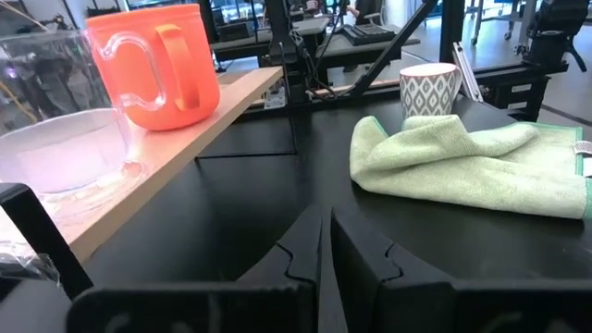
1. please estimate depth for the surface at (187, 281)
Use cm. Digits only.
30.2
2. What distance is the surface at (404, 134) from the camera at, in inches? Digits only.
15.2
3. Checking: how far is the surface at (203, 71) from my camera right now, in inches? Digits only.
10.3
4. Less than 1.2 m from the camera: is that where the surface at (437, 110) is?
Yes.
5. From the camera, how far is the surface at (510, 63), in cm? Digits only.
74.0
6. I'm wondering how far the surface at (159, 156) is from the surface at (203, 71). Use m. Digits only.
0.090
